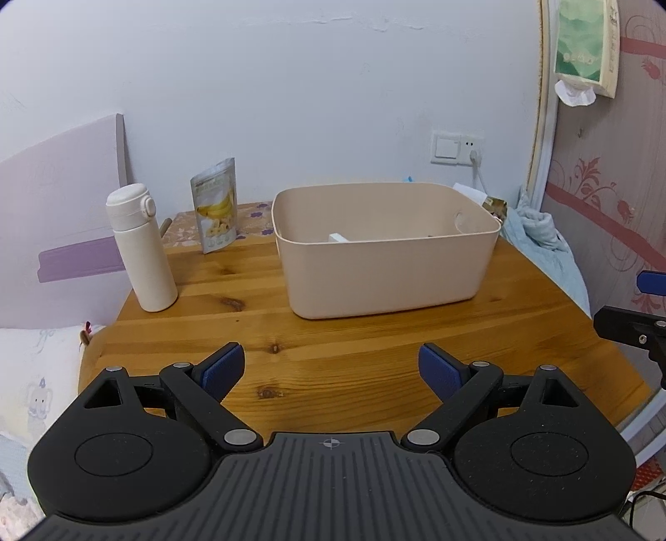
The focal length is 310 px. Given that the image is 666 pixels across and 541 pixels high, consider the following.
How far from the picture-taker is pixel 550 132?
728mm

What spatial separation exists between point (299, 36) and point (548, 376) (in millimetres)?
764

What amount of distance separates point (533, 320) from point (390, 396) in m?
0.257

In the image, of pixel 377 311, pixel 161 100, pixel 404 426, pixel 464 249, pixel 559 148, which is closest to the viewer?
pixel 404 426

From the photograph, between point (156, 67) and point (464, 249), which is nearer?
point (464, 249)

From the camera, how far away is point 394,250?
1.087 ft

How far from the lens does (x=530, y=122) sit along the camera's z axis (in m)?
0.759

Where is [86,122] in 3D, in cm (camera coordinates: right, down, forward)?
(-62.8, -38.3, 53.4)

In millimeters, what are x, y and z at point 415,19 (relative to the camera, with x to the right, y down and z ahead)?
(209, -632, 564)

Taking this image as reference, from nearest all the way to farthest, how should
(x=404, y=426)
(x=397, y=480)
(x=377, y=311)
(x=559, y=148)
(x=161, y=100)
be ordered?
(x=397, y=480) → (x=404, y=426) → (x=377, y=311) → (x=161, y=100) → (x=559, y=148)

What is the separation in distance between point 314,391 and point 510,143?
91.4cm

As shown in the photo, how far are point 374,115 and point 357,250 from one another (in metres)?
0.529

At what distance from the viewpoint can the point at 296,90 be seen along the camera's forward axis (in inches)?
24.93

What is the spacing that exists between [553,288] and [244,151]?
0.725m

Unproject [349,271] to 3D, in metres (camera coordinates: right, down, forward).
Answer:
(0.019, 0.000, 0.342)

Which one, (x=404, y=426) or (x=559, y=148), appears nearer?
(x=404, y=426)

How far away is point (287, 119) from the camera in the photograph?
2.192 feet

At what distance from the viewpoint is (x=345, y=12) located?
54.0 cm

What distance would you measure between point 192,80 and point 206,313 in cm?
54.6

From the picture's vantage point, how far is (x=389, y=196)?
1.689 ft

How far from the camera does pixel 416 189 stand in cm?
51.4

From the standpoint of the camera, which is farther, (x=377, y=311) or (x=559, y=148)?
(x=559, y=148)

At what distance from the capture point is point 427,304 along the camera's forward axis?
400 mm
